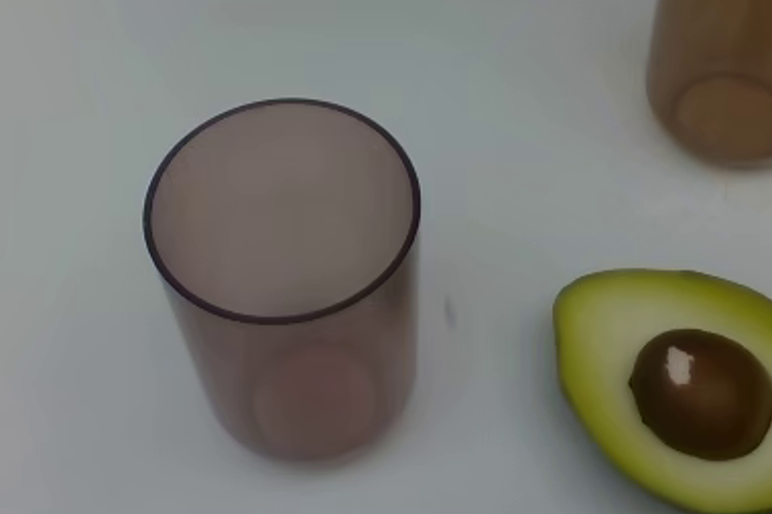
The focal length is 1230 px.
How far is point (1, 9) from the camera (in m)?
0.505
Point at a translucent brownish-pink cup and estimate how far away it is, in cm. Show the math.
Position in the image: (281, 210)
Edge pixels: (282, 100), (282, 458)
Size in the image = 458 − 100 = 358 px
Actual size ≈ 10.9 cm
Distance from the camera = focal length × actual size ÷ size in the image = 1230 × 10.9 ÷ 358 = 37.4 cm
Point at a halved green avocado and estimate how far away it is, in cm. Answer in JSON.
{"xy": [710, 397], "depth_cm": 33.9}
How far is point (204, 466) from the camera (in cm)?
38.6
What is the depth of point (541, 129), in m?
0.454
